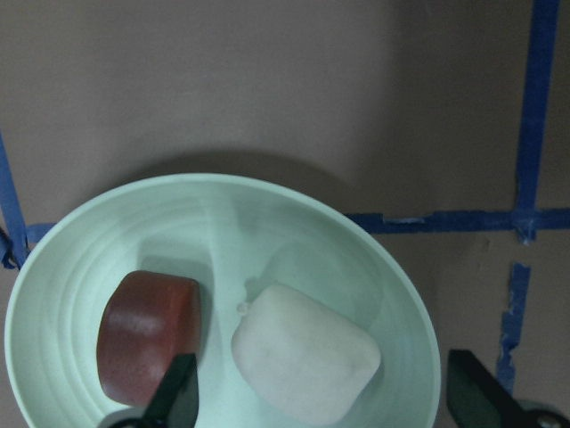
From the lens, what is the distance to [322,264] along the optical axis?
0.628 feet

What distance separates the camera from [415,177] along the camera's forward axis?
18.0 cm

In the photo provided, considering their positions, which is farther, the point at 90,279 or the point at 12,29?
the point at 90,279

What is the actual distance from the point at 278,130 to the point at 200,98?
35 millimetres

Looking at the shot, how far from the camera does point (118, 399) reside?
0.600 feet

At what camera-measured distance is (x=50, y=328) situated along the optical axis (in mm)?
202

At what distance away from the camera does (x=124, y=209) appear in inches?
7.03

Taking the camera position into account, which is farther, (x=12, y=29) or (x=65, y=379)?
(x=65, y=379)

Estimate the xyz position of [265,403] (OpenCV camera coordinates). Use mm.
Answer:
(-12, 102, 221)

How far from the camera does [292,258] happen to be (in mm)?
192

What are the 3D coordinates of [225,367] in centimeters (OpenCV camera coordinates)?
(-3.3, 8.1, 21.5)

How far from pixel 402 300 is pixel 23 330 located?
7.00 inches

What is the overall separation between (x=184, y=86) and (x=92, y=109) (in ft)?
0.140

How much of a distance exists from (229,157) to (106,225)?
0.062m

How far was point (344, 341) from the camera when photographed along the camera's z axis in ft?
0.594

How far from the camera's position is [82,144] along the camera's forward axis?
18.4 centimetres

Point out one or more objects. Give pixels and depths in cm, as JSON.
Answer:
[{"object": "reddish-brown bun", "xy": [148, 334], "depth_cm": 17.5}, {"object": "white bun", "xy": [305, 352], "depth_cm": 17.7}]
